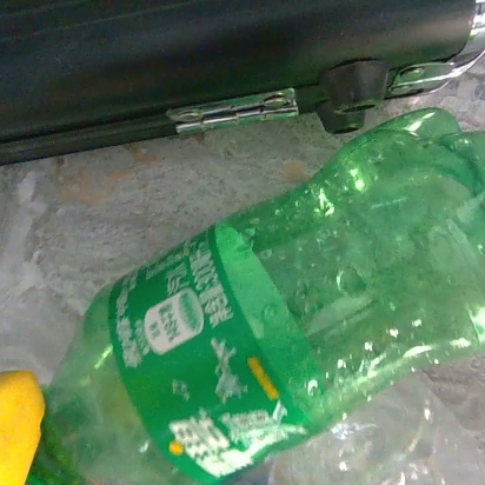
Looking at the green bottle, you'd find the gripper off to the left in this shot.
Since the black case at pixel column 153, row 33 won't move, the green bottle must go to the left in the image to meet it.
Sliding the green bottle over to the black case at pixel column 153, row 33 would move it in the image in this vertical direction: up.
